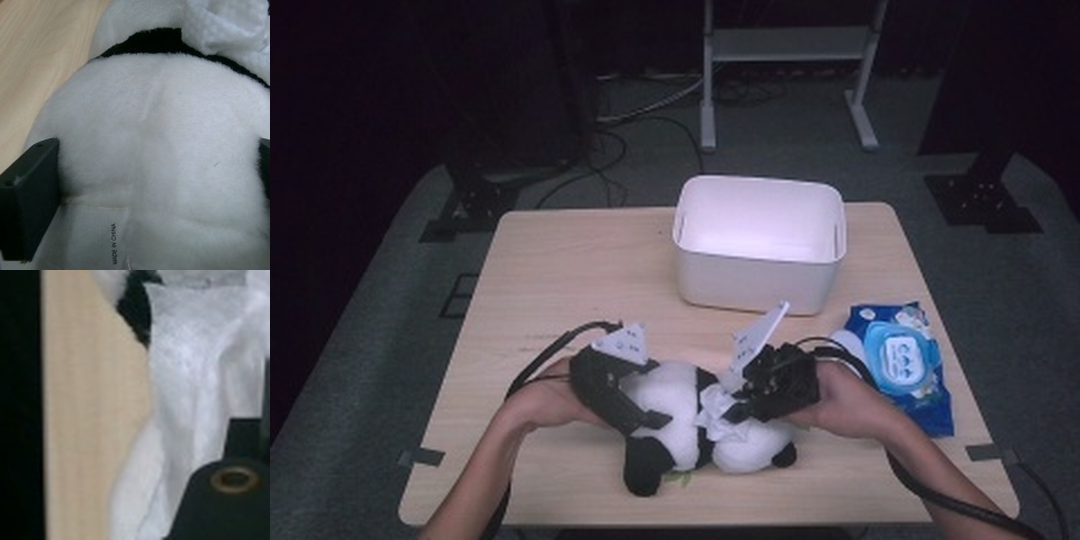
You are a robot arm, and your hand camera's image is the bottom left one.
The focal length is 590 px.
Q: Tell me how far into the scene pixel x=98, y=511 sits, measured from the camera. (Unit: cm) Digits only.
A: 21.3
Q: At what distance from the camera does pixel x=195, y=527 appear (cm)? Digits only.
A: 6.5
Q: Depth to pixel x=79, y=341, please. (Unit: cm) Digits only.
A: 23.0
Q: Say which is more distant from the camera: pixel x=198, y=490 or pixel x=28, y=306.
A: pixel x=28, y=306
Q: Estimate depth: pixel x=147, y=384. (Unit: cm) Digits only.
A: 21.7
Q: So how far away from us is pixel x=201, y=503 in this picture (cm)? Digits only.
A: 6.9
